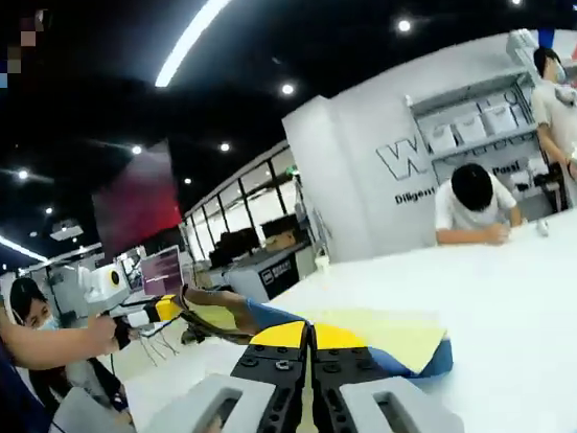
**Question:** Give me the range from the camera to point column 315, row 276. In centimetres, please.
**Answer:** 115.1 centimetres

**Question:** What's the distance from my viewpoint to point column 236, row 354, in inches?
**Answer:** 21.6 inches

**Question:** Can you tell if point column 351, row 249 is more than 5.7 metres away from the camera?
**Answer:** No

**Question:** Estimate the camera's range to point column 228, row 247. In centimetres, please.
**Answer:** 317.0 centimetres

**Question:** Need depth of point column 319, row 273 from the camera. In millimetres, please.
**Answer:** 1173 millimetres

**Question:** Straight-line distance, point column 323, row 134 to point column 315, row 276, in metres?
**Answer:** 2.222 metres

